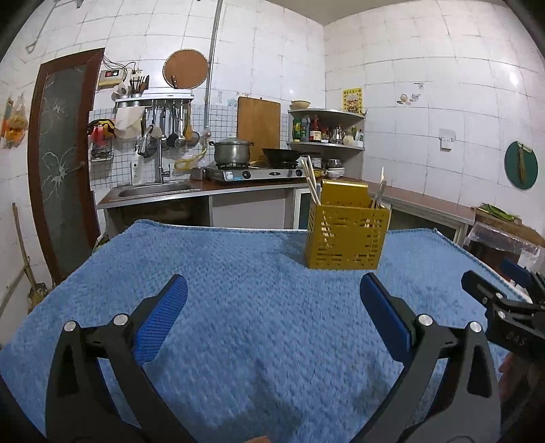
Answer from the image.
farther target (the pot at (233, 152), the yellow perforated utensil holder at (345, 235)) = pot
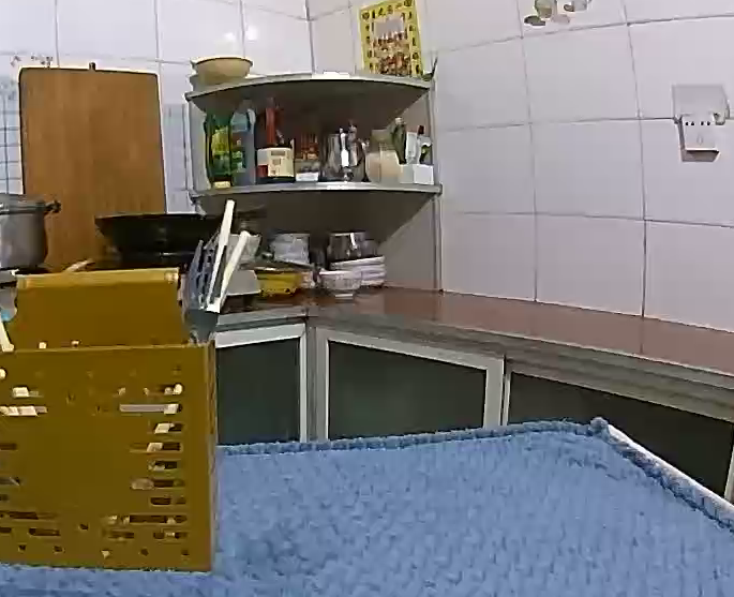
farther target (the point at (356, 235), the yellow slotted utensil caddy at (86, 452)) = point at (356, 235)
